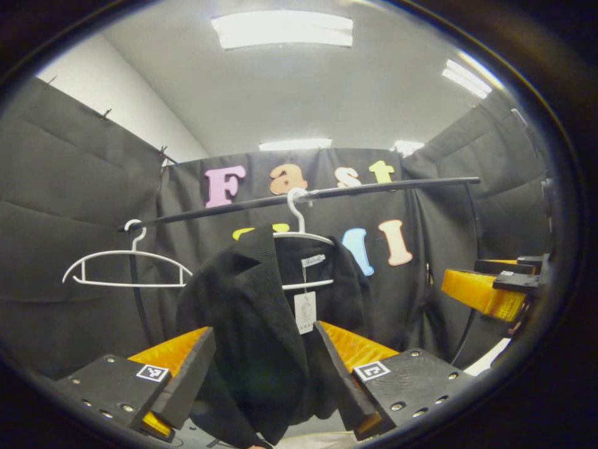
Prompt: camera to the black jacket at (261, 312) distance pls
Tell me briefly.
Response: 0.23 m from the camera.

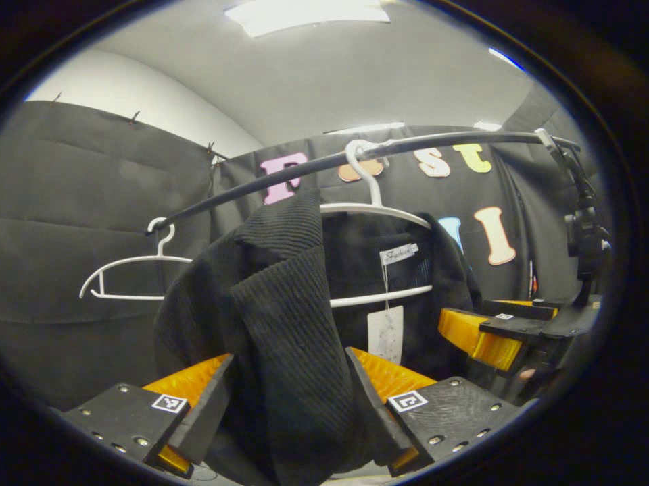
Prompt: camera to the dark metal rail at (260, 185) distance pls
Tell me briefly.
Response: 0.33 m from the camera.

